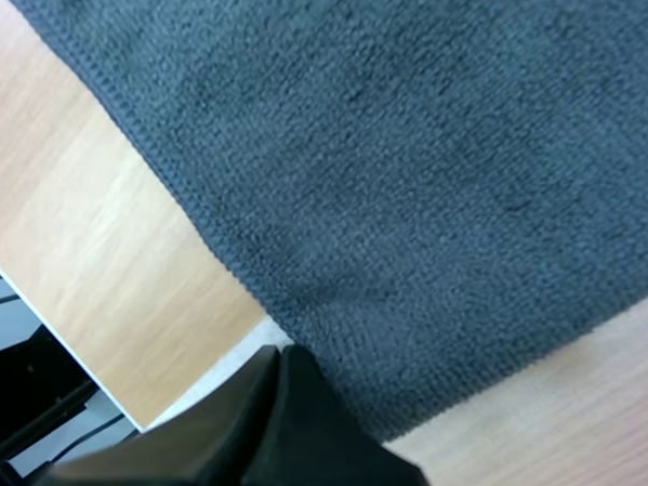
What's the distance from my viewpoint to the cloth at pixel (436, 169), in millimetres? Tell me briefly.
The depth of the cloth at pixel (436, 169) is 98 millimetres.
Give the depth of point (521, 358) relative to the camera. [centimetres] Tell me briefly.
The range from the camera to point (521, 358) is 9.6 centimetres.
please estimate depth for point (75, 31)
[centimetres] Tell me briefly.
Point (75, 31) is at a depth of 11.4 centimetres.
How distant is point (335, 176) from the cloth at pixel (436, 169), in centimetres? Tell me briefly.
The segment joining the cloth at pixel (436, 169) and point (335, 176) has a length of 2.4 centimetres.
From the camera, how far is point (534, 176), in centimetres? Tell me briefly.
Along the camera's viewing axis, point (534, 176) is 9.3 centimetres out.
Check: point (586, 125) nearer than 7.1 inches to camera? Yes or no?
Yes.
